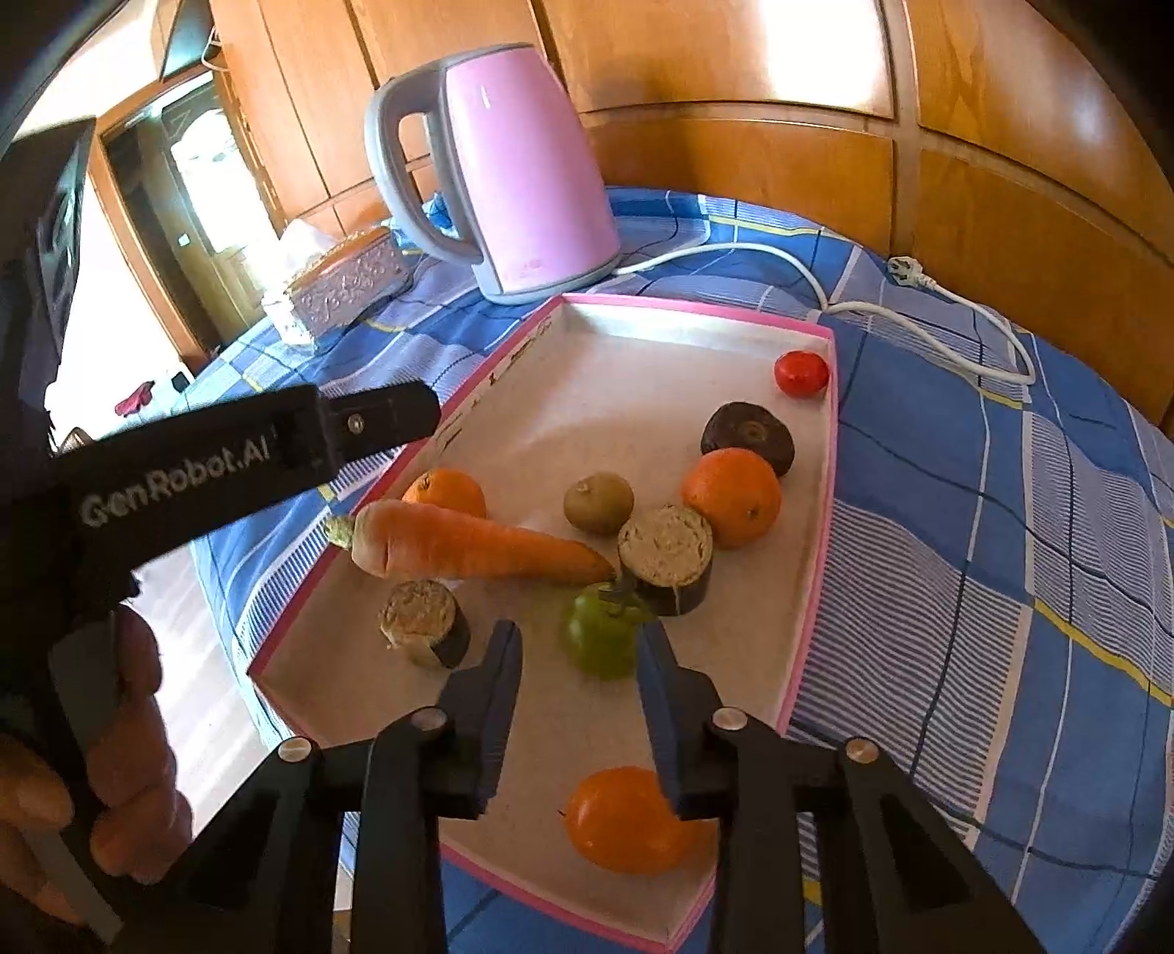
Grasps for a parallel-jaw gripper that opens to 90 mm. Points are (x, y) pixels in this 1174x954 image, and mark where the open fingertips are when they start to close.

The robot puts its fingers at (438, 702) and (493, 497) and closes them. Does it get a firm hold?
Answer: Yes

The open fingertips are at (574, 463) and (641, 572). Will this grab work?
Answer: No

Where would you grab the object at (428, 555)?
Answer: [[448, 499], [473, 623]]

